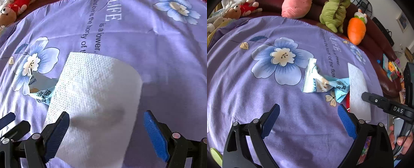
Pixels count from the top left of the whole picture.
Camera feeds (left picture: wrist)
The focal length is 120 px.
Prompt: ok so the surface at (154, 26) and the paper towel at (96, 104), which one is further away from the camera in this shot
Response: surface at (154, 26)

Prompt: Give me the depth of the surface at (98, 81). Report lengths in centimeters. Number only.
Response: 12.7

Prompt: Give me the depth of the surface at (158, 147). Report lengths in centimeters. Number only.
Response: 7.2

Prompt: Figure out the depth difference between the surface at (52, 43) and the closer surface at (164, 138)
Report lengths in centimeters. Number only.
Response: 18.7

